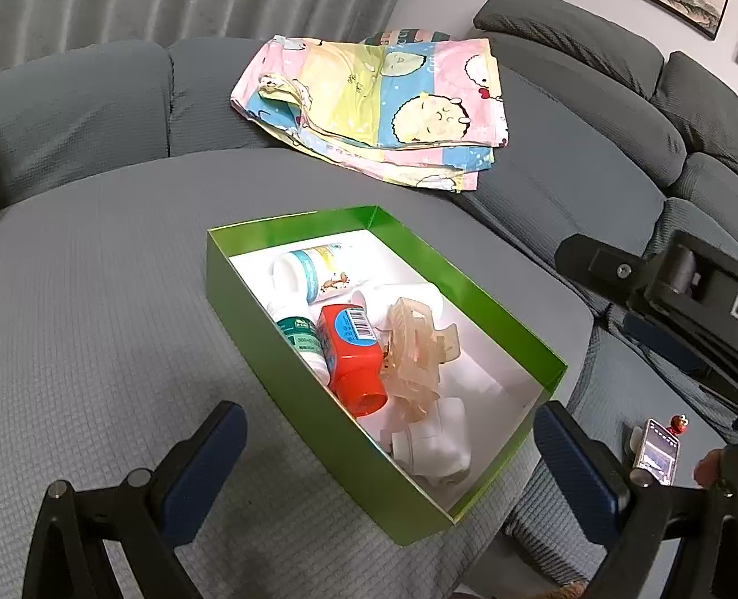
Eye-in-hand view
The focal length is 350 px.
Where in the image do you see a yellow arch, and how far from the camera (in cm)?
I can't tell, because I don't see any yellow arch.

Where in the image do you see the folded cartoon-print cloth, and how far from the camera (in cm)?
(388, 112), 68 cm

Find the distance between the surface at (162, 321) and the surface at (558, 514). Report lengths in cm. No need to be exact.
roughly 43 cm

